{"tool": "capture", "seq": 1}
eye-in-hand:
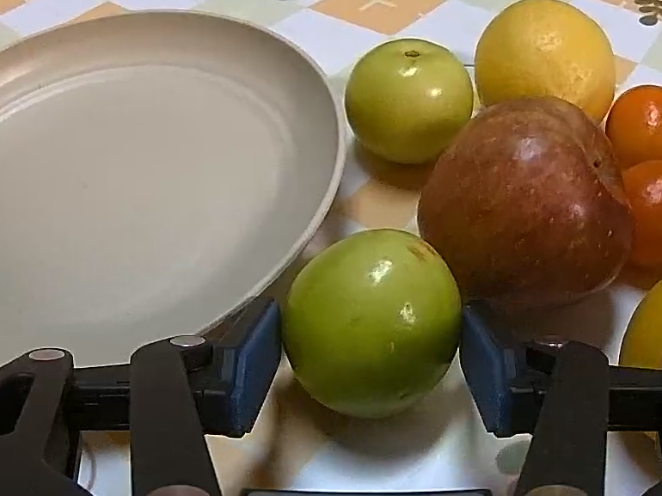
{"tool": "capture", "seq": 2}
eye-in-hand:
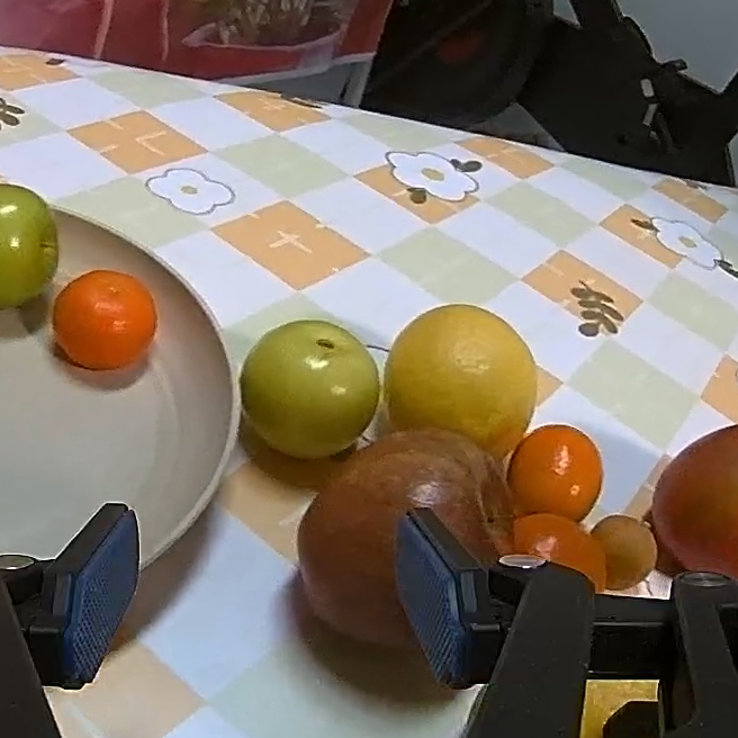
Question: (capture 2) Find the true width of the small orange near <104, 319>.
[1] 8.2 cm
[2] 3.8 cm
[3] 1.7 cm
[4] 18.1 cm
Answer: 2

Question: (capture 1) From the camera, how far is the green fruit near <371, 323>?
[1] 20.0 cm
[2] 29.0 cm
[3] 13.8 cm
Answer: 3

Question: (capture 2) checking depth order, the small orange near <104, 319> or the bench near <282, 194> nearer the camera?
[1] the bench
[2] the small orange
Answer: 2

